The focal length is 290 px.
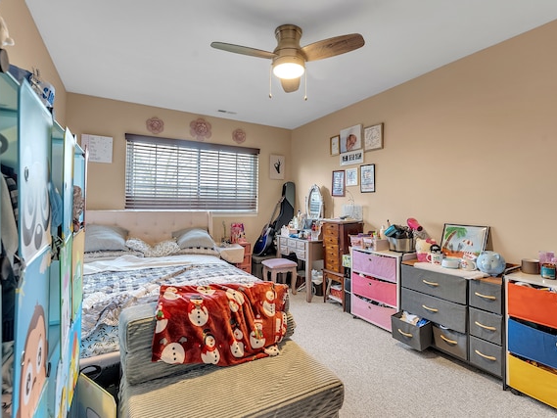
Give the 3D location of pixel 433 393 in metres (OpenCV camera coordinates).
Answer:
(1.07, 1.27, 2.02)

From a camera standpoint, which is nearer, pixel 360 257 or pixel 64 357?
pixel 64 357

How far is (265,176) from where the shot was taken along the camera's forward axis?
506cm

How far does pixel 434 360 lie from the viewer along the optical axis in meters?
2.44

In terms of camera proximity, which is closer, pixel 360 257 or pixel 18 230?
pixel 18 230

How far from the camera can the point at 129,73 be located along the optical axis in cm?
315

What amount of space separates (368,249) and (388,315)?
2.31ft

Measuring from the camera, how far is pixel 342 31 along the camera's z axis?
235 centimetres

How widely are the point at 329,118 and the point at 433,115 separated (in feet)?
5.40

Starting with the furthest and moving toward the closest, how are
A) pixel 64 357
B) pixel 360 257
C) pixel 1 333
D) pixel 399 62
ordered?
pixel 360 257
pixel 399 62
pixel 64 357
pixel 1 333

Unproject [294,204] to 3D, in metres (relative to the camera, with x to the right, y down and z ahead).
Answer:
(0.28, -0.09, 5.14)

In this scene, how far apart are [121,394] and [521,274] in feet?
8.65

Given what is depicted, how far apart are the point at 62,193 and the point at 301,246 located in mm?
3329

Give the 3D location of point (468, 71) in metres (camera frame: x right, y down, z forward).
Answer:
(1.73, -1.24, 2.64)

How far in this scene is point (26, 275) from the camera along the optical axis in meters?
0.59

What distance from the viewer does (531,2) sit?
193 cm

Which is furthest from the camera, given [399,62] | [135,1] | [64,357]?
[399,62]

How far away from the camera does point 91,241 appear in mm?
3368

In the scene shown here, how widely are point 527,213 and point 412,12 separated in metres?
1.76

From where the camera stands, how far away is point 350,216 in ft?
12.7

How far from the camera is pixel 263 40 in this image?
8.13ft

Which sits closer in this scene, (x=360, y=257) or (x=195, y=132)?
(x=360, y=257)

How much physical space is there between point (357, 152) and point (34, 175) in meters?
3.59
